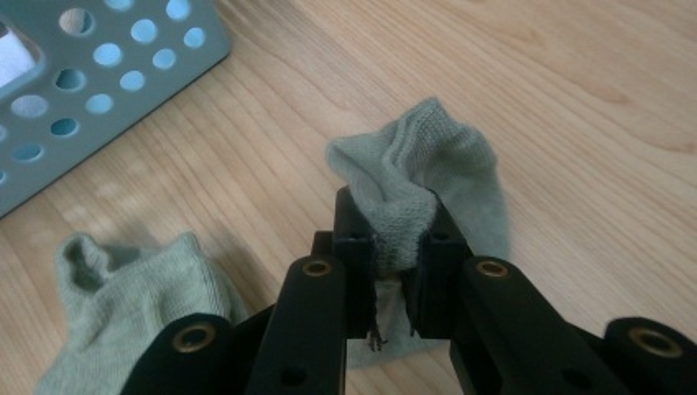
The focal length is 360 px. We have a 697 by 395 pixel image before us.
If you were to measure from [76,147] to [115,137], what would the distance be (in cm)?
1.6

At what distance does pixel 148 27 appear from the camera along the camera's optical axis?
0.128 m

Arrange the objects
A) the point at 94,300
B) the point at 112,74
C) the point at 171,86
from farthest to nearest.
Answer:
1. the point at 171,86
2. the point at 112,74
3. the point at 94,300

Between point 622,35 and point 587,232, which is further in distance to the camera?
point 622,35

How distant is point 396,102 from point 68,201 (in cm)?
14.6

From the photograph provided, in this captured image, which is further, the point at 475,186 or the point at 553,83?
the point at 553,83

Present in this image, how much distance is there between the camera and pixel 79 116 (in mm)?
134

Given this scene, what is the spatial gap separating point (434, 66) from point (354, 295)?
0.128 metres

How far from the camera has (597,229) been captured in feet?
0.474

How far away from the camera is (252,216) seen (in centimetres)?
14.6

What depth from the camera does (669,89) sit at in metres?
0.165

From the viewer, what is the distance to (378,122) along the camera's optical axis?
0.159 meters

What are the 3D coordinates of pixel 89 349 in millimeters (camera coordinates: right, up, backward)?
(-78, -46, -108)

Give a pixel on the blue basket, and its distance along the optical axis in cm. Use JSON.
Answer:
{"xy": [99, 74], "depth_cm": 12.8}

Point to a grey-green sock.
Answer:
(420, 168)

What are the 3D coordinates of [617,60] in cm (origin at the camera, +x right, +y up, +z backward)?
(13.0, 6.6, -17.0)

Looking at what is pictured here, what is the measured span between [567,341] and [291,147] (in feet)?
0.410

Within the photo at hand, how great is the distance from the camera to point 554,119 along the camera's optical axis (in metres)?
0.160

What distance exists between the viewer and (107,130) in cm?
14.9
